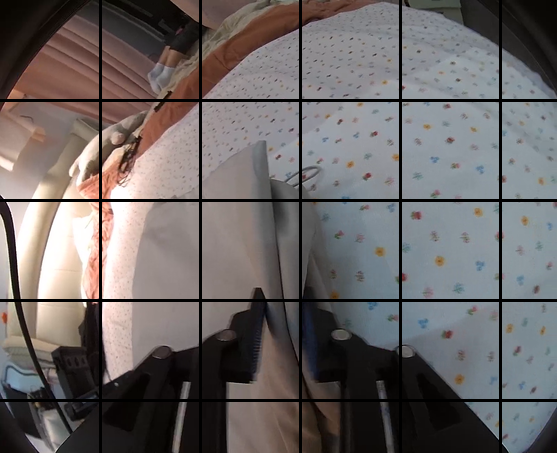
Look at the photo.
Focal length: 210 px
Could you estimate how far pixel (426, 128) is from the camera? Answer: 14.0 cm
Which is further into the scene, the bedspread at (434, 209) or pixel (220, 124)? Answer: pixel (220, 124)
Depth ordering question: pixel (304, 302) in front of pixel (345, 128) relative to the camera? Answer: yes
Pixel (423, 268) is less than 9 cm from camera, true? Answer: no
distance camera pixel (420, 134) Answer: 14.3 cm
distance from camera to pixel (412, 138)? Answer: 14.7 cm
